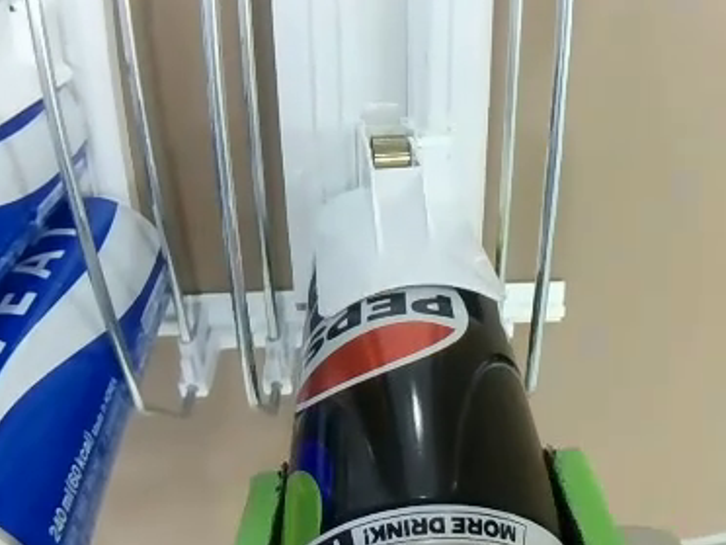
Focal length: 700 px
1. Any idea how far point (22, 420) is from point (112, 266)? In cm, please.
6.9 centimetres.
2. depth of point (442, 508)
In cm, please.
10.7 centimetres.
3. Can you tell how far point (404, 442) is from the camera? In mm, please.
119 millimetres.
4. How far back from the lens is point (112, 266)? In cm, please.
19.5 centimetres.
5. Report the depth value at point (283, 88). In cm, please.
21.0 centimetres.
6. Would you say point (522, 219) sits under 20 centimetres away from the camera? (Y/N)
N.
